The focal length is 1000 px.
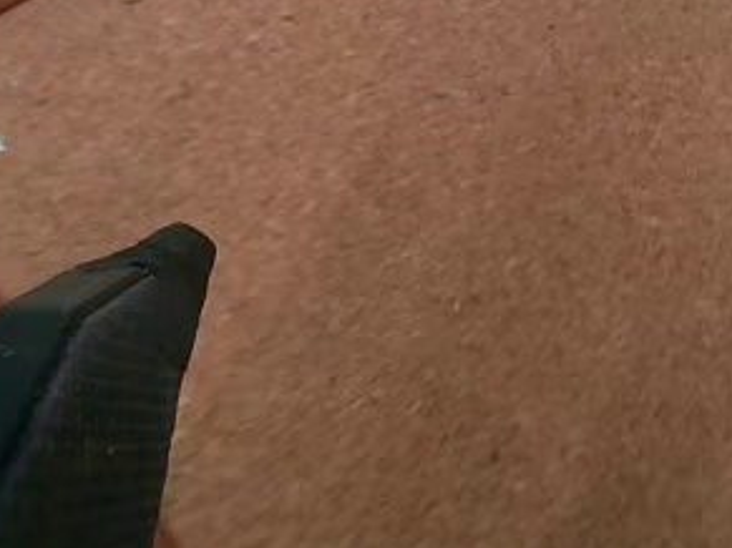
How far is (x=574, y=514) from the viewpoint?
18.3 centimetres

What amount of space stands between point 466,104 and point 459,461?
0.085 metres

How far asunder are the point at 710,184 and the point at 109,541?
0.169 metres

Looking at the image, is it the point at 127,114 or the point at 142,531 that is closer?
the point at 142,531

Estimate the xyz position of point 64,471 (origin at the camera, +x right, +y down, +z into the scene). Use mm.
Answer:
(-21, 14, 74)

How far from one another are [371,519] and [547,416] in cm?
3.8

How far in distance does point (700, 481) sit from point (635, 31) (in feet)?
0.367

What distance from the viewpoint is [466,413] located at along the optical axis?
194mm

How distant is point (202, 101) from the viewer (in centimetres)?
23.6

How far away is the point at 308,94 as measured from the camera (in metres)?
0.235

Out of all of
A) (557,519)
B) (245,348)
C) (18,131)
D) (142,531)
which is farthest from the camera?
(18,131)

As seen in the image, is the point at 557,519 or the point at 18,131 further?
the point at 18,131

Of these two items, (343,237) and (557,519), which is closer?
(557,519)

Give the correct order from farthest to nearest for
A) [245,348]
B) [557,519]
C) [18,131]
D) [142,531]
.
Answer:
[18,131] → [245,348] → [557,519] → [142,531]

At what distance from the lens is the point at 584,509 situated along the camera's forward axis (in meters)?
0.183

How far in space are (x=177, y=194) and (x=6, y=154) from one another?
0.042 meters

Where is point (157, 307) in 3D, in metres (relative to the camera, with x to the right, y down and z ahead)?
(-0.018, 0.003, 0.092)

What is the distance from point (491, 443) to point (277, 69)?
10.5 cm

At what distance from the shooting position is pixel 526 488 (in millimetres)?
186

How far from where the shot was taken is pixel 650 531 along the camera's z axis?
180 mm

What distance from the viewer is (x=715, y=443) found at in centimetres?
18.7

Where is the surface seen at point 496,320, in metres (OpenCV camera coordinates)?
(0.027, 0.009, 0.203)

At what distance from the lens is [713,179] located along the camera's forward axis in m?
0.214
